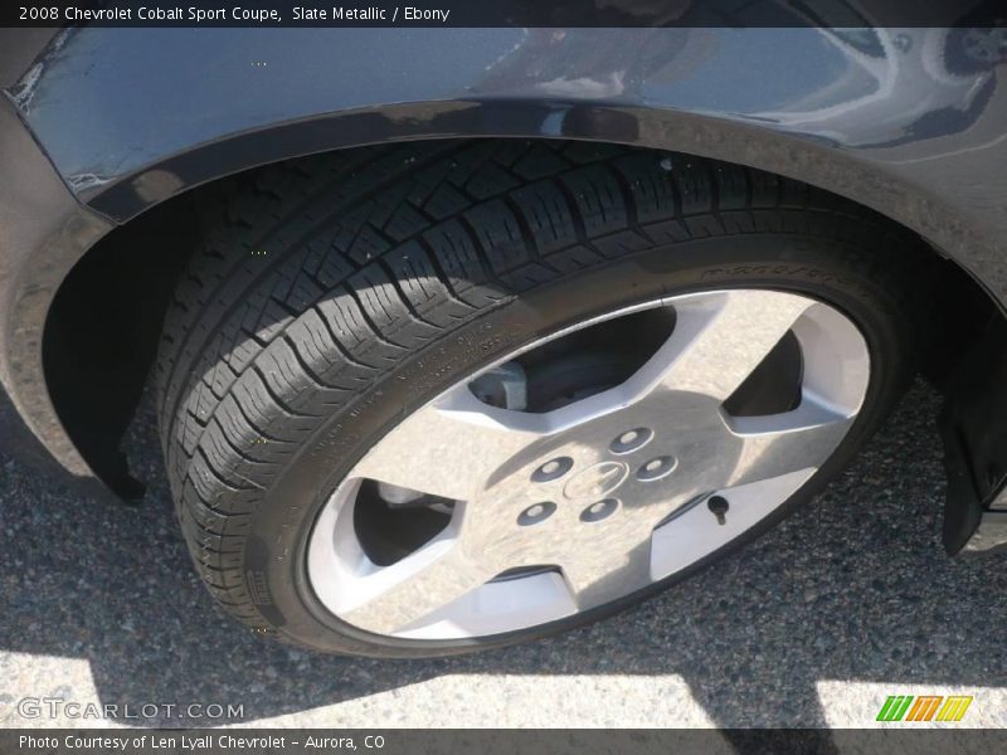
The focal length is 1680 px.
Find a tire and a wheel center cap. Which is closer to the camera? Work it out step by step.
Tire: at (446, 310), depth ≈ 115.2 cm
Wheel center cap: at (596, 481), depth ≈ 136.1 cm
Depths: 115.2 < 136.1
Closer: tire
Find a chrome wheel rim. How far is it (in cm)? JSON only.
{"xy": [590, 475], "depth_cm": 135.0}
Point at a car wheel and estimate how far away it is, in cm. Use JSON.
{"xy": [510, 380], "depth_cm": 131.4}
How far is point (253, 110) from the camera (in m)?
1.048
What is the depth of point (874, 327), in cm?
129.7
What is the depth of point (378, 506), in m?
1.447
